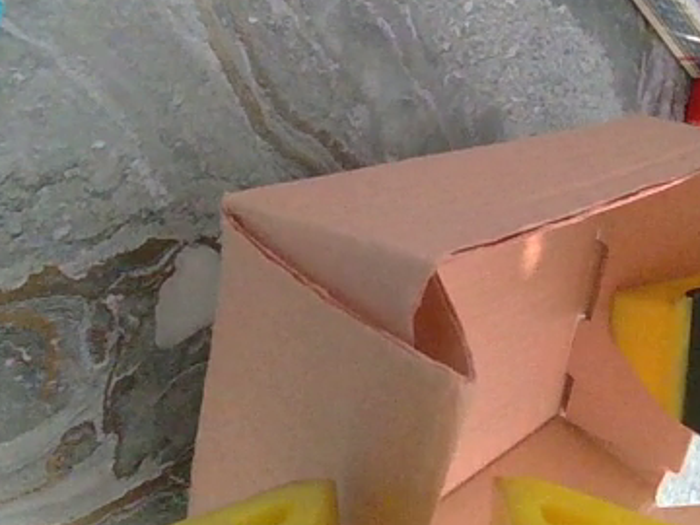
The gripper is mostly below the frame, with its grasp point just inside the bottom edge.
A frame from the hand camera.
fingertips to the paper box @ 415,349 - 2 centimetres
